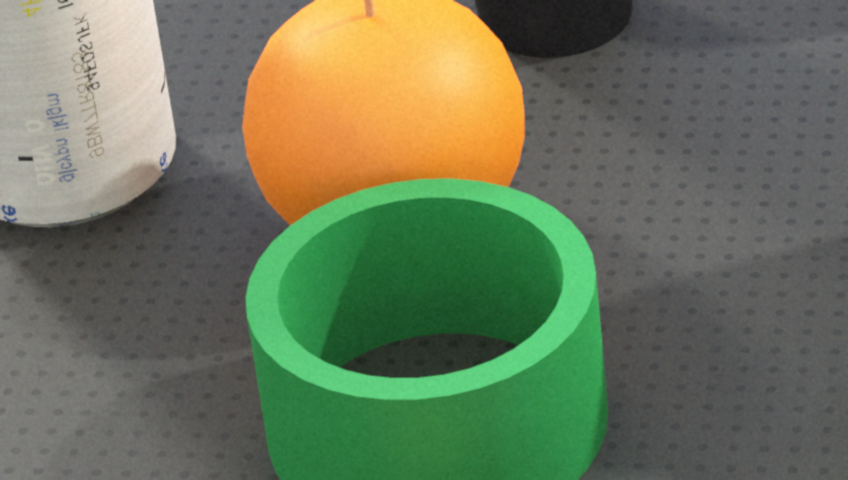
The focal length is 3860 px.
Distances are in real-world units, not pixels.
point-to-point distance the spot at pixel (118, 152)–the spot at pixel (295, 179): 2.9 inches
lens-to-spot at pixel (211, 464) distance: 41.1 inches
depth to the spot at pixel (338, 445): 39.4 inches
